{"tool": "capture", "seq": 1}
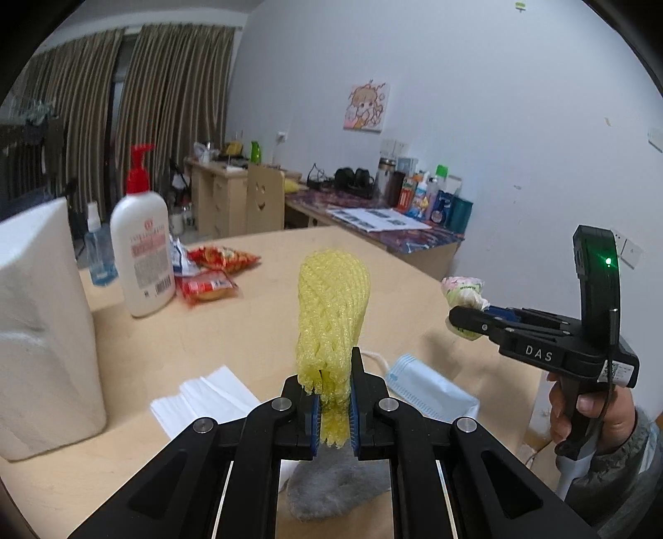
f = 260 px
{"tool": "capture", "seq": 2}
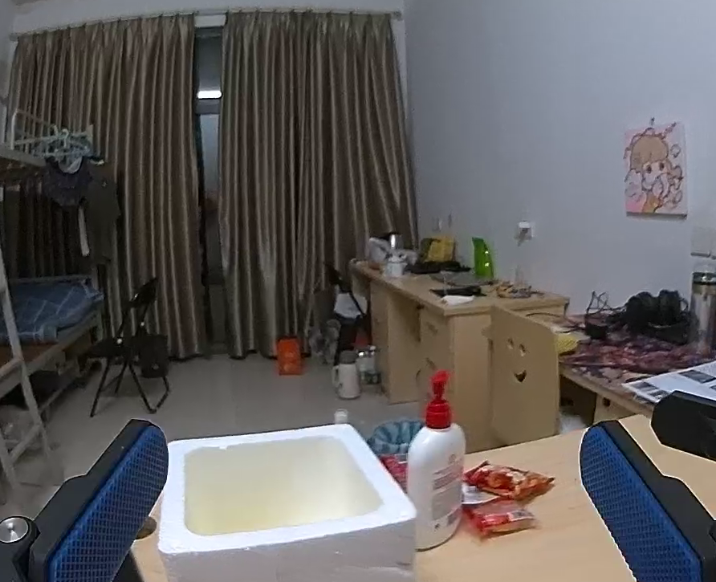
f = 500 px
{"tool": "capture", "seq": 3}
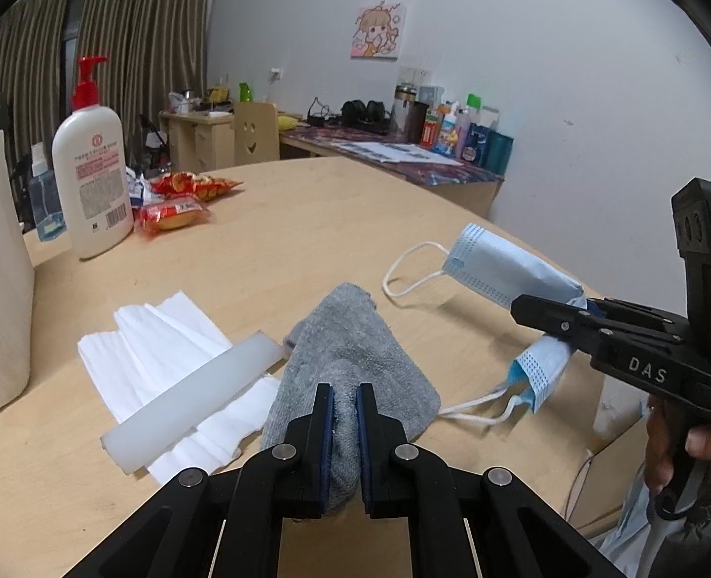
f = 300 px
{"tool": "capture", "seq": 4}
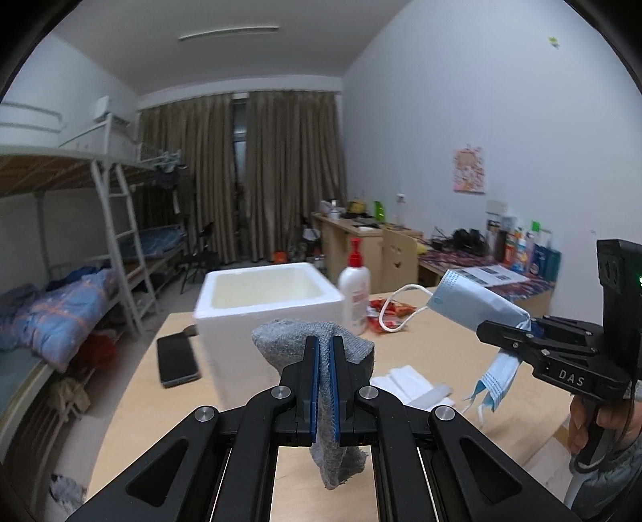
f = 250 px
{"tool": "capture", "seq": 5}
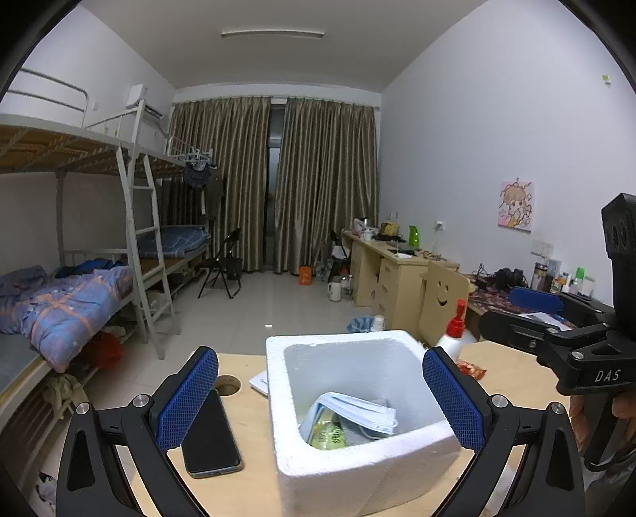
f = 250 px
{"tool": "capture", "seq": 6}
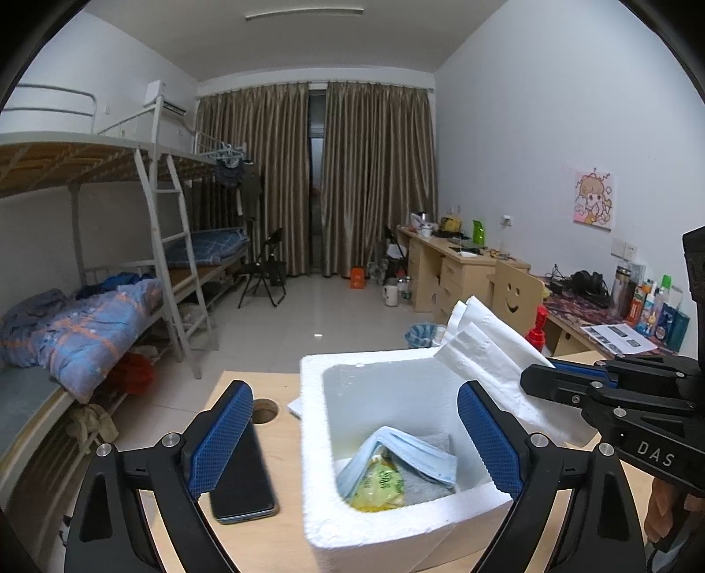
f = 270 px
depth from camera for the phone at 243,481 Somewhere near 24.6 centimeters.
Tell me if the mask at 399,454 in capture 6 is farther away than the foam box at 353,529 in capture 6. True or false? True
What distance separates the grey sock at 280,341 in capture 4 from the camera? I'd estimate 12.5 centimeters.
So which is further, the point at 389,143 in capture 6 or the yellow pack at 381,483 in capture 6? That's the point at 389,143 in capture 6.
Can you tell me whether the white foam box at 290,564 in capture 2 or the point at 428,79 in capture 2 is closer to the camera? The white foam box at 290,564 in capture 2 is the nearer one.
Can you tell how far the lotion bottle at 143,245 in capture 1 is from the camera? Estimated at 21.4 centimeters.
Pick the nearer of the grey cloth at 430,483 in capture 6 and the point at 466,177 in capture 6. The grey cloth at 430,483 in capture 6, I think.
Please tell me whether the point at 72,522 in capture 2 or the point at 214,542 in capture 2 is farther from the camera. That's the point at 214,542 in capture 2.
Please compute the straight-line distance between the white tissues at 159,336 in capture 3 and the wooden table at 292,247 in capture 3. Best guess: 14.6 centimeters.
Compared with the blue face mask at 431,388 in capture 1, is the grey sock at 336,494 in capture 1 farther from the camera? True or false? False
